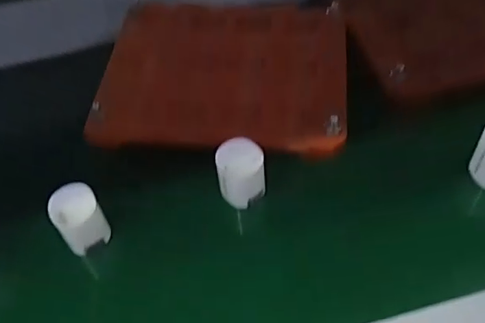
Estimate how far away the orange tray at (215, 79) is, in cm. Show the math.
Edge pixels: (101, 79), (346, 87)
Physical size ≈ 19.4 cm
Apparent size = √((346 − 101)² + (87 − 79)²) = 245 px
Focal length ≈ 510 px
Distance = focal length × physical size ÷ apparent size = 510 × 19.4 ÷ 245 = 40.4 cm
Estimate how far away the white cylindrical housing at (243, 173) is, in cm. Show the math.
Edge pixels: (239, 137), (239, 209)
Physical size ≈ 4.7 cm
Apparent size = 209 − 137 = 72 px
Distance = focal length × physical size ÷ apparent size = 510 × 4.7 ÷ 72 = 33.3 cm
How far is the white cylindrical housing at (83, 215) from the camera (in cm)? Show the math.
Edge pixels: (61, 187), (94, 245)
Physical size ≈ 4.2 cm
Apparent size = √((94 − 61)² + (245 − 187)²) = 67 px
Distance = focal length × physical size ÷ apparent size = 510 × 4.2 ÷ 67 = 32.0 cm
